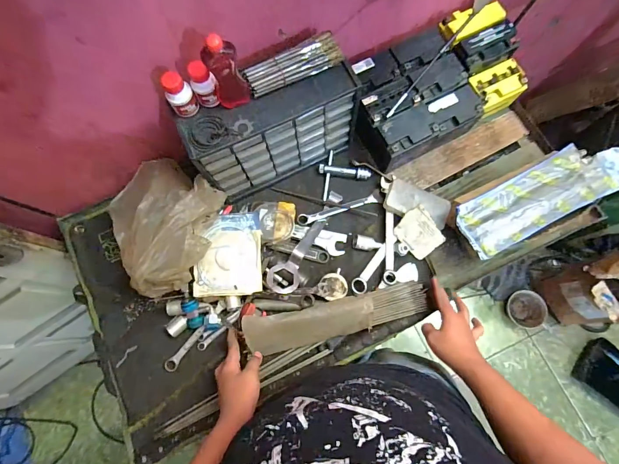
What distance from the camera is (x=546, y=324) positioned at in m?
1.332

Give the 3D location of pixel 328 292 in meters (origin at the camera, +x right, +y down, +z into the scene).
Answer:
(0.037, 0.115, 0.645)

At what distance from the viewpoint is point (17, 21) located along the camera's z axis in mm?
393

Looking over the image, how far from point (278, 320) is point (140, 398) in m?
0.306

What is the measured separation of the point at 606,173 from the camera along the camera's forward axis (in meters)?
0.646

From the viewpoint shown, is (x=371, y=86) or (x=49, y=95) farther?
(x=371, y=86)

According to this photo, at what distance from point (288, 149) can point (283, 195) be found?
116 millimetres

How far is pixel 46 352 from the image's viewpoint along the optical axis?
1.100m

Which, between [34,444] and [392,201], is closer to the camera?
[392,201]

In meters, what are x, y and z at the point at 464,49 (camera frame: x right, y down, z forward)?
(0.300, -0.354, 0.660)

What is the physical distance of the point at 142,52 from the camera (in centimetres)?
50.6

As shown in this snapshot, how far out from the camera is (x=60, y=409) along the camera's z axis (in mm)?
1302

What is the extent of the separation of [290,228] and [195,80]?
0.318m

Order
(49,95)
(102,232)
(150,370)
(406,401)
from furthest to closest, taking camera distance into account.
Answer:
(102,232)
(150,370)
(49,95)
(406,401)

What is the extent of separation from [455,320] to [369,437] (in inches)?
13.54

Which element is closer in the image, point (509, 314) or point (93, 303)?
point (93, 303)

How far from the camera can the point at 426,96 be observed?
66.6 cm

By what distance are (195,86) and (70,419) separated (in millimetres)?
1424

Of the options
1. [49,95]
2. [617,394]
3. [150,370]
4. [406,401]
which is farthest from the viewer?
[617,394]

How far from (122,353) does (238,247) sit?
30.3 centimetres

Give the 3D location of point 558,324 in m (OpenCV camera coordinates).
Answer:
(0.966, 0.359, 1.321)

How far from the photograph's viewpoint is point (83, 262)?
0.703 m

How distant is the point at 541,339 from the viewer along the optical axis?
132.6cm
